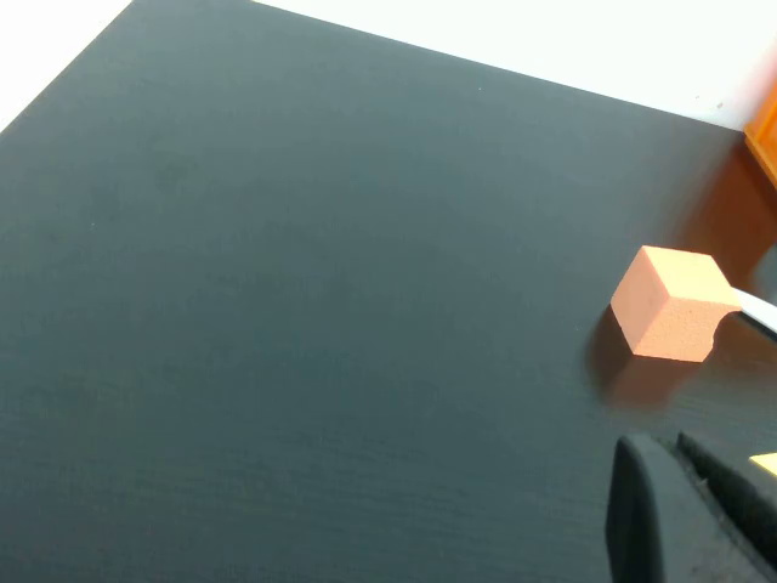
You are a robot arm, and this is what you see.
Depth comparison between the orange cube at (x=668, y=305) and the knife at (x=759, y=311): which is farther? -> the knife
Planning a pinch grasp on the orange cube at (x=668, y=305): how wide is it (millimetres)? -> 55 millimetres
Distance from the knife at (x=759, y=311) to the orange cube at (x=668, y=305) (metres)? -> 0.102 metres
